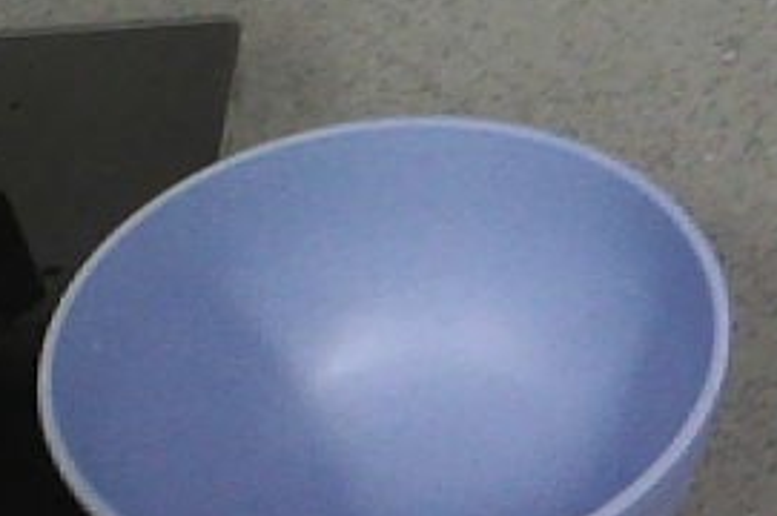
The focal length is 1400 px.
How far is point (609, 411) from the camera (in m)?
0.347
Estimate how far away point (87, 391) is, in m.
0.315
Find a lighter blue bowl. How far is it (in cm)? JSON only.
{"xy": [425, 333], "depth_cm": 38.4}
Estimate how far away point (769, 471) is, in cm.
35.9
